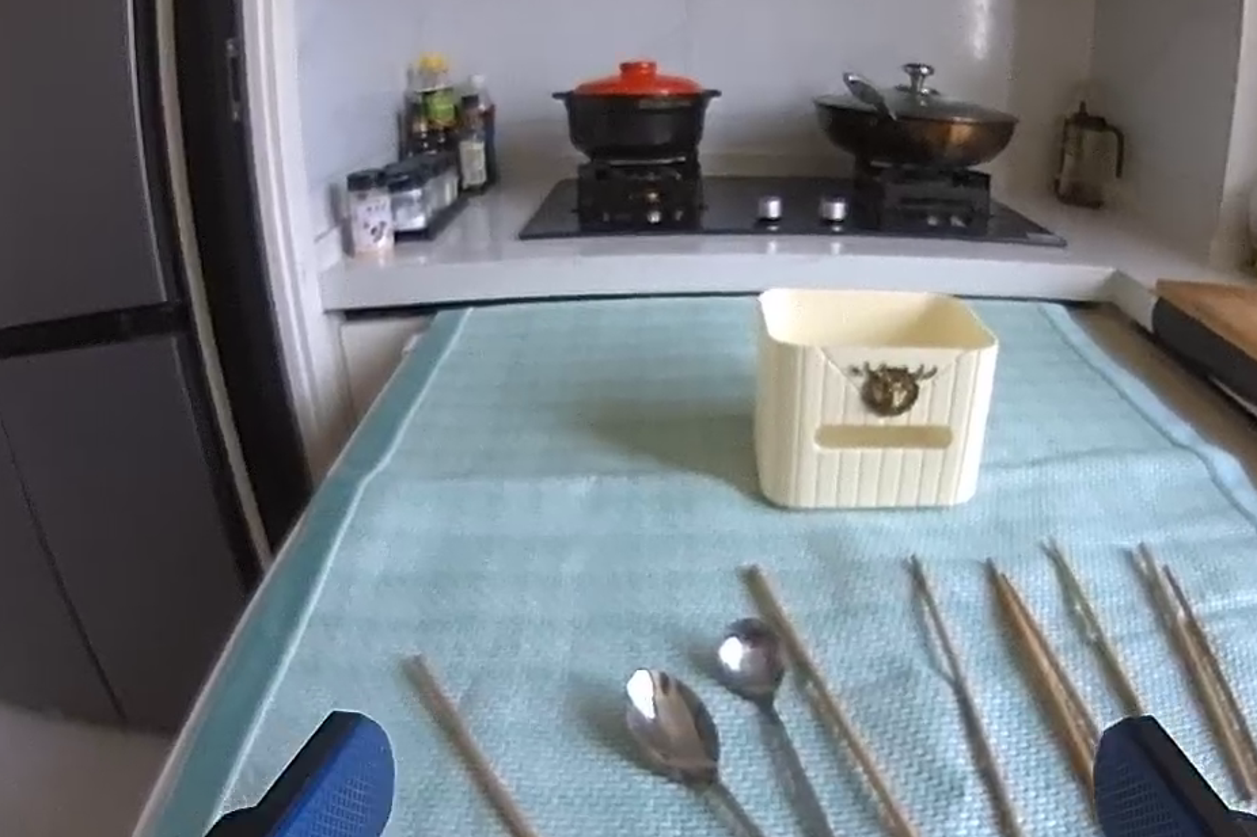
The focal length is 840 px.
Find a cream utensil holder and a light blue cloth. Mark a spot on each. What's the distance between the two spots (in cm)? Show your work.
Cream utensil holder: pixel (869, 414), depth ≈ 57.2 cm
Light blue cloth: pixel (545, 512), depth ≈ 59.9 cm
Difference across the image ≈ 24.0 cm
Depth difference = 59.9 − 57.2 = 2.7 cm
Distance = √(difference across the image² + depth difference²) = √(24.0² + 2.7²) = 24.2 cm
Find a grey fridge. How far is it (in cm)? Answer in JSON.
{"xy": [54, 297], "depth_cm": 85.3}
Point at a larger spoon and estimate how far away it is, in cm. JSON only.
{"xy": [665, 721], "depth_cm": 40.2}
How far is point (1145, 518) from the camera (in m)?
0.608
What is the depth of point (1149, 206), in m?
1.283
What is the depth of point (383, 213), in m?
0.979
